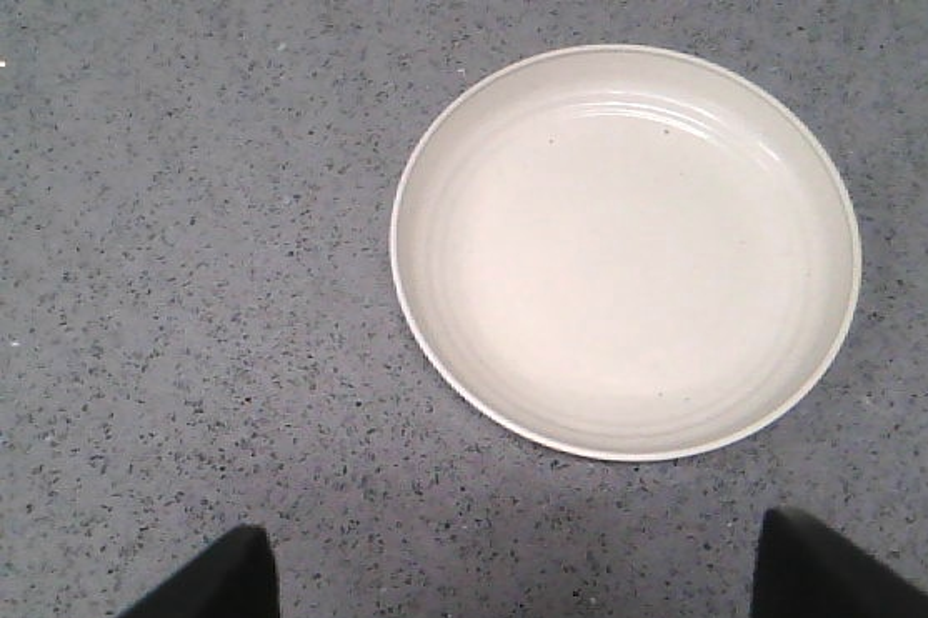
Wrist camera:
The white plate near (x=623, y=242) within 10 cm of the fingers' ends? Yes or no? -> No
